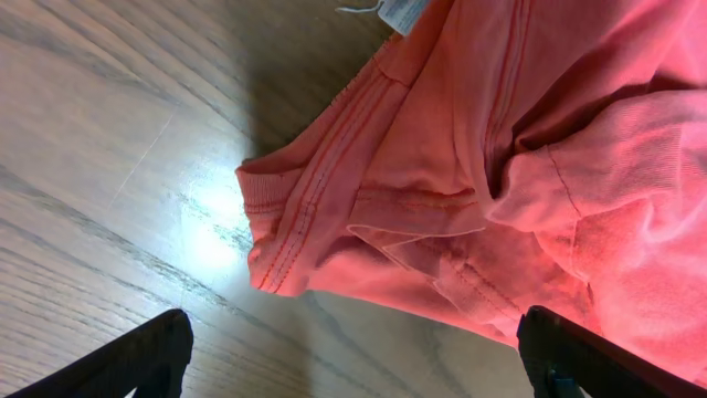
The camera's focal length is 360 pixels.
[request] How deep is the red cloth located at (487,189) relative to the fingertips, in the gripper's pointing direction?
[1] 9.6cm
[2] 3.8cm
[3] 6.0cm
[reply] [3] 6.0cm
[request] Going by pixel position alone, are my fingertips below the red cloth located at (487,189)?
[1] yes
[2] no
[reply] [1] yes
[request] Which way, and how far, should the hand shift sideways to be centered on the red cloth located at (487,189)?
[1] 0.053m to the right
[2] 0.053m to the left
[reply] [1] 0.053m to the right
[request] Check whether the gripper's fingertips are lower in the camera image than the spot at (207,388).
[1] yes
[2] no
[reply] [2] no
